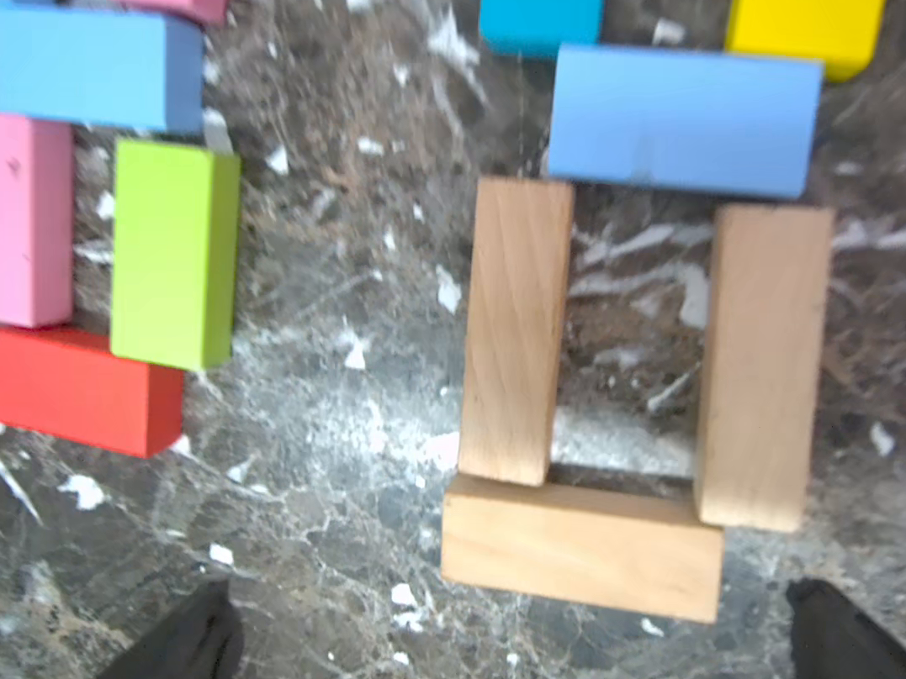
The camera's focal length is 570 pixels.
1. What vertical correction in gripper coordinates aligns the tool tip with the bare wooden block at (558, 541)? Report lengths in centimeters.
Go 3.5 centimeters down.
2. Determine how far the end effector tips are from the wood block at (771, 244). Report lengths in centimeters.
My estimate: 9.5 centimeters.
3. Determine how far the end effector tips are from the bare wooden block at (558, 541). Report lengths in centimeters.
My estimate: 5.8 centimeters.
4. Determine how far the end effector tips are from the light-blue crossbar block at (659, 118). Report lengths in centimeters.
My estimate: 10.5 centimeters.
